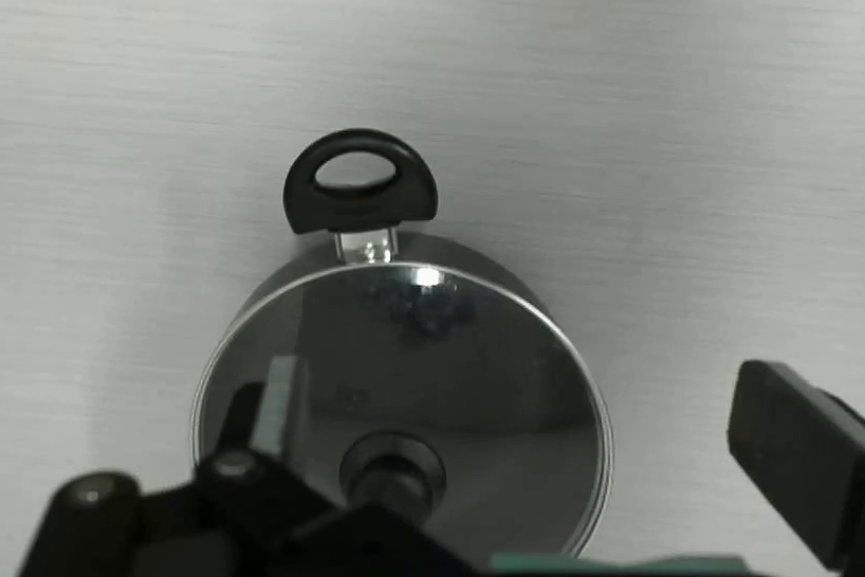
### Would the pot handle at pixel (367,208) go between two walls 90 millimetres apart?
Yes.

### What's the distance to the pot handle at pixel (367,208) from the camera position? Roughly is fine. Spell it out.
Four hundred fourteen millimetres.

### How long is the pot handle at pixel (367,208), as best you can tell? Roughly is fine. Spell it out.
Seventy-eight millimetres.

